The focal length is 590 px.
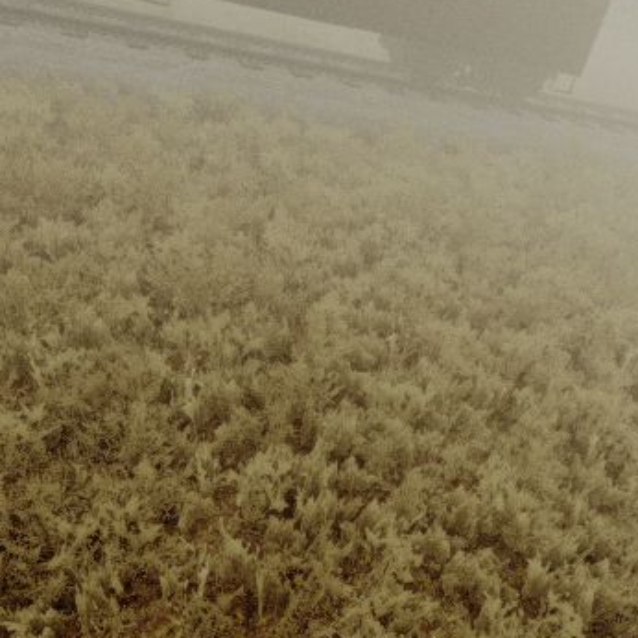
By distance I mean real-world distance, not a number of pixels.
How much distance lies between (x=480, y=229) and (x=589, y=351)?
2571mm

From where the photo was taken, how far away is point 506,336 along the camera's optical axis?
623 centimetres

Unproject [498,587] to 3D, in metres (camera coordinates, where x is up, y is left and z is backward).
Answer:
(-1.84, -1.24, -3.75)

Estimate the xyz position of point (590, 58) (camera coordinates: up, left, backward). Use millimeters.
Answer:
(12256, -13053, -28359)

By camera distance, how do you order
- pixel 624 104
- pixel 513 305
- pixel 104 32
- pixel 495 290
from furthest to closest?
pixel 624 104 > pixel 104 32 > pixel 495 290 > pixel 513 305

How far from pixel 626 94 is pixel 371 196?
20.5m

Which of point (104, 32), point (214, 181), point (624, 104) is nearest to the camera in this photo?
point (214, 181)

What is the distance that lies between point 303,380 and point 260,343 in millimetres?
970

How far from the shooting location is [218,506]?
429 centimetres

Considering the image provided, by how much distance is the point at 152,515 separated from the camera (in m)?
3.69

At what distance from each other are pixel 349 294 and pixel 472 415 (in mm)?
1995

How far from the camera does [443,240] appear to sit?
7824 millimetres

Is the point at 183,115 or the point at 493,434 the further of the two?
the point at 183,115

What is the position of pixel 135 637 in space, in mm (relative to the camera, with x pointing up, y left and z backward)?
(-1878, 1066, -3411)

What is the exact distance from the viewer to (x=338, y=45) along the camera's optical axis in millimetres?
18385

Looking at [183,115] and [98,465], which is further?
[183,115]

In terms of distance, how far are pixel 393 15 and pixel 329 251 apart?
22.5 feet

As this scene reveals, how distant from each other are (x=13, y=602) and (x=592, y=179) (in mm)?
11827

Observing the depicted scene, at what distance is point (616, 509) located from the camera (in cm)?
483

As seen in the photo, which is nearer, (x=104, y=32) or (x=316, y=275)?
(x=316, y=275)

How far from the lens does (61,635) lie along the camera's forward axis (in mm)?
3375

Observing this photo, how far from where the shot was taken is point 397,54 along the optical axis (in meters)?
13.6

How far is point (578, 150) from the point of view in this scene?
13.2 m
